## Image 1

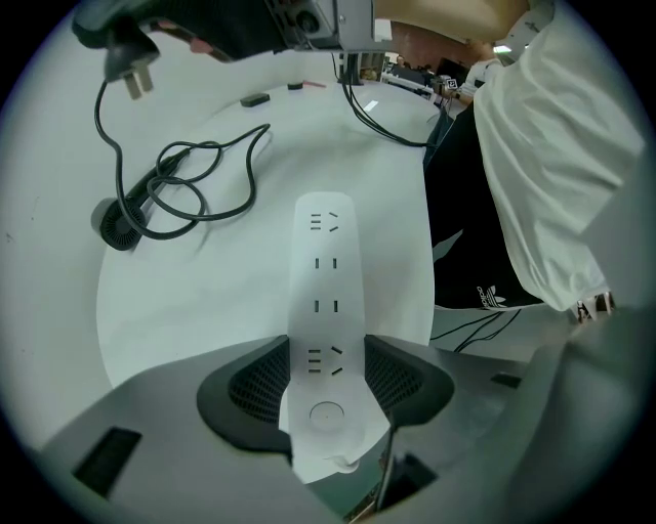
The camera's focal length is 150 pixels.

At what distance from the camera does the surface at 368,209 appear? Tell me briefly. 16.6 cm.
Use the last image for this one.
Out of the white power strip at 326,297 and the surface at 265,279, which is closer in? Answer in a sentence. The nearer one is the white power strip at 326,297.
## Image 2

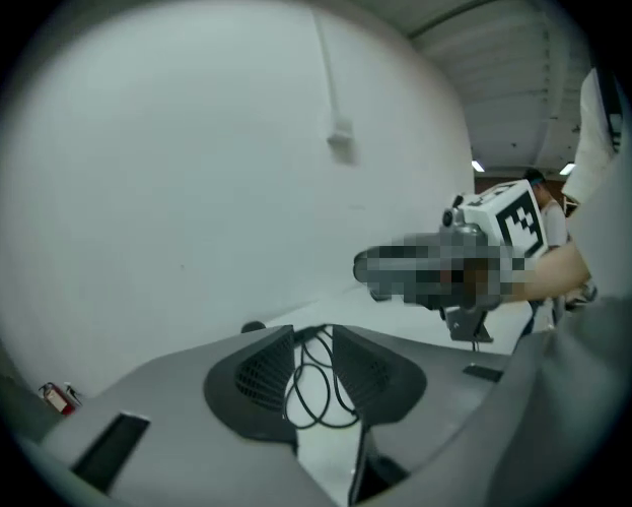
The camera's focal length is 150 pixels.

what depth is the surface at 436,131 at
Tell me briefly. Roughly 66.4 cm.
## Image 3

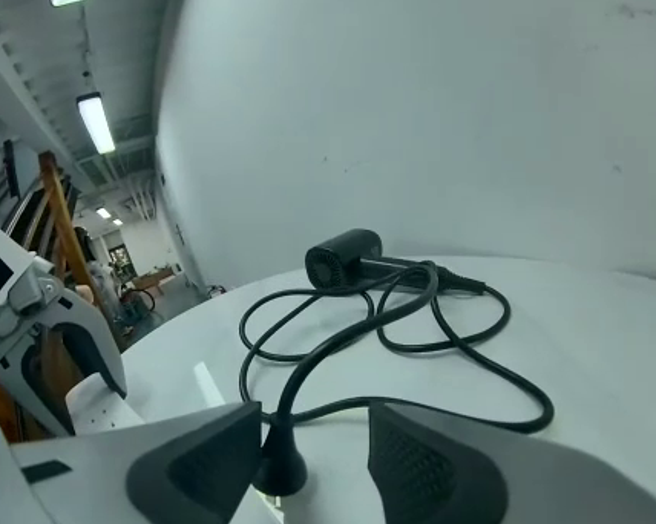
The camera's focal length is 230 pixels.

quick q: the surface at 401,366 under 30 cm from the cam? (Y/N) Y
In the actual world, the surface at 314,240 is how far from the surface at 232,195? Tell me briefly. Estimated: 62.2 cm.
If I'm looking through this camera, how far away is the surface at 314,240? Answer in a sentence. I'd estimate 69.0 cm.
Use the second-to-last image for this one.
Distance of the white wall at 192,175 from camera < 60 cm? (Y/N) Y
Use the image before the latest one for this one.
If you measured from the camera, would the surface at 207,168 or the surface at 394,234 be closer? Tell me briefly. Should be the surface at 207,168.
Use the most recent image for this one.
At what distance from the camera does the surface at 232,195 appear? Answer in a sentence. The camera is 106.0 cm from the surface at 232,195.
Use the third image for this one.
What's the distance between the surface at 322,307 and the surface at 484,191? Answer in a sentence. I get 29.8 cm.
